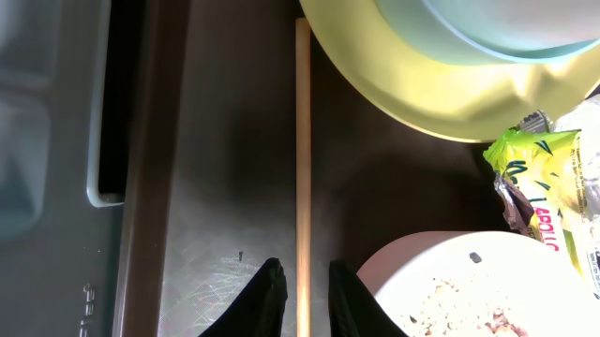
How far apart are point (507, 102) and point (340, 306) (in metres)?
0.148

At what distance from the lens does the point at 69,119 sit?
0.098 m

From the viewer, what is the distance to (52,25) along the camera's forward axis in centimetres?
8.8

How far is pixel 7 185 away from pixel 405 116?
0.486ft

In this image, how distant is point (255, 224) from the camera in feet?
0.498

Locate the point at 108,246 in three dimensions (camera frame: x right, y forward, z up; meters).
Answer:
(-0.081, 0.126, -0.032)

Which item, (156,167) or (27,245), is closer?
(27,245)

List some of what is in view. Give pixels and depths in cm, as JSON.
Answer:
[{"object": "thin wooden chopstick", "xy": [303, 140], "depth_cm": 15.2}, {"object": "round yellow plate", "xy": [441, 94], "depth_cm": 16.0}, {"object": "white bowl", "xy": [413, 267], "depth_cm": 11.5}]

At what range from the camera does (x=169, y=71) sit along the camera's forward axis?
14.1 centimetres

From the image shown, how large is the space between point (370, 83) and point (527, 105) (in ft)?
0.280

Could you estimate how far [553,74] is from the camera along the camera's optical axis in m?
0.161

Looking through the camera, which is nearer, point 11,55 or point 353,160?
point 11,55

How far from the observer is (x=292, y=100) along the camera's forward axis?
15.1 centimetres

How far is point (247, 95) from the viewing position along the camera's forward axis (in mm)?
148

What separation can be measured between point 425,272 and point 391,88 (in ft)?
0.321

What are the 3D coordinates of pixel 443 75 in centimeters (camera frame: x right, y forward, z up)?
(7.5, 16.0, 5.0)

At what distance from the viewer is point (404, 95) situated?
0.155 m

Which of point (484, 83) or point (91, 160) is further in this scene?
point (484, 83)
